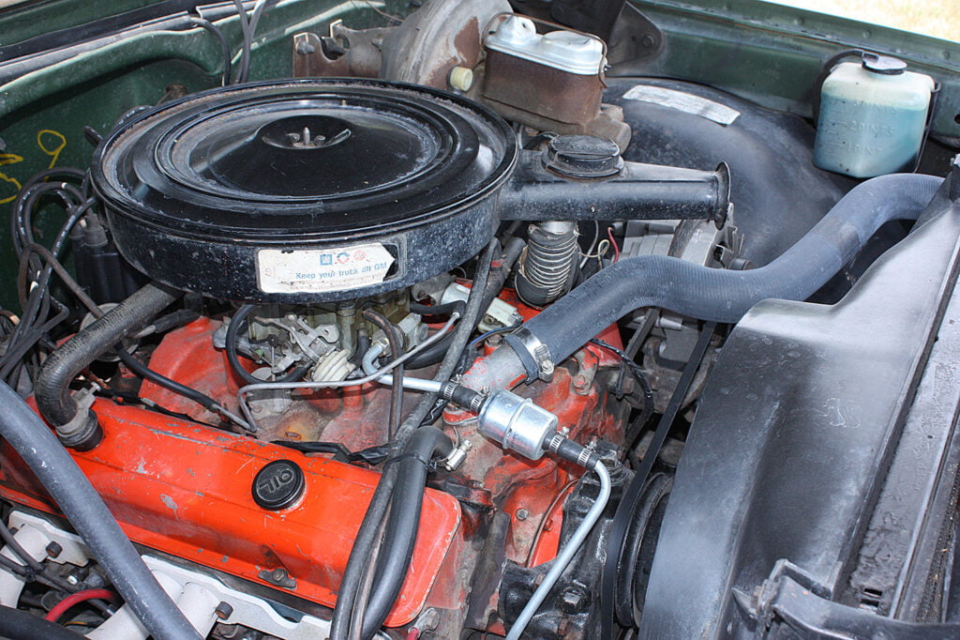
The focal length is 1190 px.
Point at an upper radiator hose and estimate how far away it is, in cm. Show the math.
Position in the image: (705, 281)
Edge pixels: (463, 382), (938, 186)
Size in the image = √((938 - 463)² + (382 - 186)²) = 514 px
Actual size ≈ 51.9 cm
Distance = focal length × actual size / size in the image = 1190 × 51.9 / 514 = 120.2 cm
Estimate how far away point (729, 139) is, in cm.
153.2
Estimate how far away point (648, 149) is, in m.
1.536
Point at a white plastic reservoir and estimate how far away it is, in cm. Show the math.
Position in the image: (872, 117)
Edge pixels: (836, 171), (906, 64)
Size in the image = √((906 - 836)² + (171 - 64)²) = 128 px
Actual size ≈ 15.4 cm
Distance = focal length × actual size / size in the image = 1190 × 15.4 / 128 = 143.2 cm
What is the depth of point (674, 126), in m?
1.549
